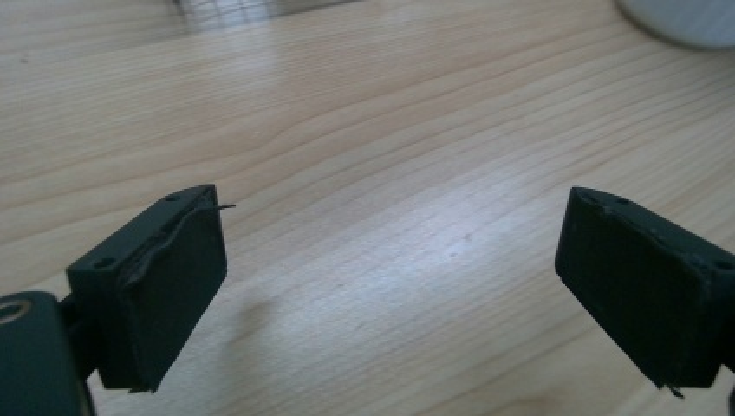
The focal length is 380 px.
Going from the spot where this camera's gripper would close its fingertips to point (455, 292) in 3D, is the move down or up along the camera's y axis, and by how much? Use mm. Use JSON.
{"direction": "down", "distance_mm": 26}

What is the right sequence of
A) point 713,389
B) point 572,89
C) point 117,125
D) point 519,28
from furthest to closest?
point 519,28 → point 572,89 → point 117,125 → point 713,389

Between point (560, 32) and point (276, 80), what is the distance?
0.528ft

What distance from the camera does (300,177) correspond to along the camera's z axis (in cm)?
14.5

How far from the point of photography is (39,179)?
135 millimetres

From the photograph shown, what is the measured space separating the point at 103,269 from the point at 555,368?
0.12 meters

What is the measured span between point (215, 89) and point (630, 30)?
0.23 metres

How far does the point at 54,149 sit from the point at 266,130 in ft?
0.26

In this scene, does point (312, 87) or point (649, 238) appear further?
point (312, 87)

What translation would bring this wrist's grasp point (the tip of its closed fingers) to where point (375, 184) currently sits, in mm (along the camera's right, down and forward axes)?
(-7, -11, 35)

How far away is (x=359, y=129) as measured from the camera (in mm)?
160

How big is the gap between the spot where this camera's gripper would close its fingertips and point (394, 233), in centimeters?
2.6

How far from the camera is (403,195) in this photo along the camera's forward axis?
0.14 meters

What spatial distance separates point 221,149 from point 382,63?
0.09 m

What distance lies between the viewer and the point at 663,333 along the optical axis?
6.8cm

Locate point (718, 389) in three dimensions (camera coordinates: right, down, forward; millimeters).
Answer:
(97, 50, 104)

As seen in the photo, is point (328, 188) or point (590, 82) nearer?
point (328, 188)

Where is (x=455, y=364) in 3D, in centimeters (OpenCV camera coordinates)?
(2.7, 4.8, 11.5)

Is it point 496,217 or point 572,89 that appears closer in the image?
point 496,217

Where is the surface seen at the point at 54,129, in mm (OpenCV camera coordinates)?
(-123, -31, 147)

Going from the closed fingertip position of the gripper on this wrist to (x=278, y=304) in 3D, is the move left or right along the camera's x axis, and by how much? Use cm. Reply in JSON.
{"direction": "left", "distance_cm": 3.8}

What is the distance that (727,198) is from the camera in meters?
0.16

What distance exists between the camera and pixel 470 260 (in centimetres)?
13.3

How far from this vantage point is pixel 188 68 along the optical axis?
0.559 ft

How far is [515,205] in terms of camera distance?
147 millimetres

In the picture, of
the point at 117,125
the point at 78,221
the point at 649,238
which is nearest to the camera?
the point at 649,238

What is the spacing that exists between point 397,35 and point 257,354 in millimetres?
165
